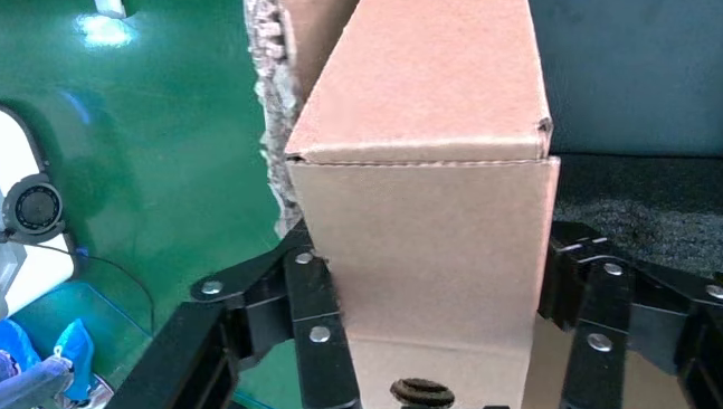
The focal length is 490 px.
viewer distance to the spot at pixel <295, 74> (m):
0.18
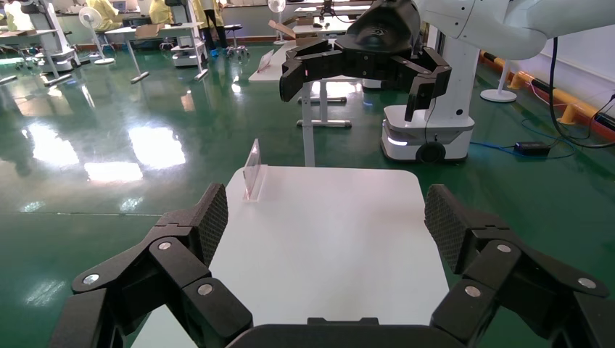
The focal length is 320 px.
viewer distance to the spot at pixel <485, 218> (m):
0.12
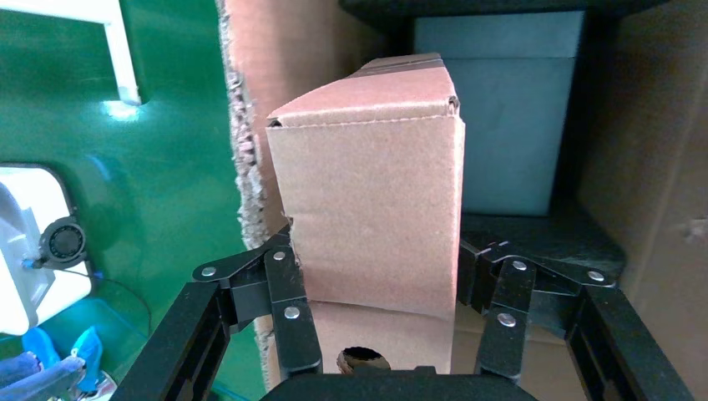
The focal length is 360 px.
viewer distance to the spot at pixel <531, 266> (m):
0.12
